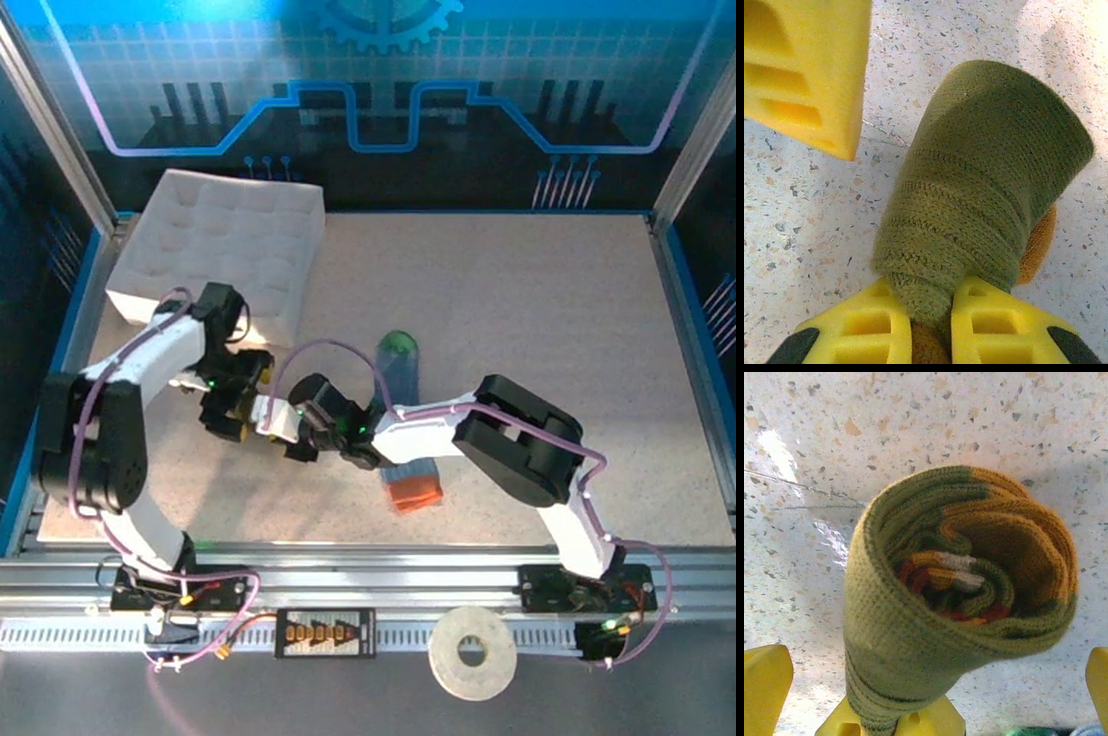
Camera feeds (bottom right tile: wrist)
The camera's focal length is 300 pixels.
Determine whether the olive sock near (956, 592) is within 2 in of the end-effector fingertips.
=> Yes
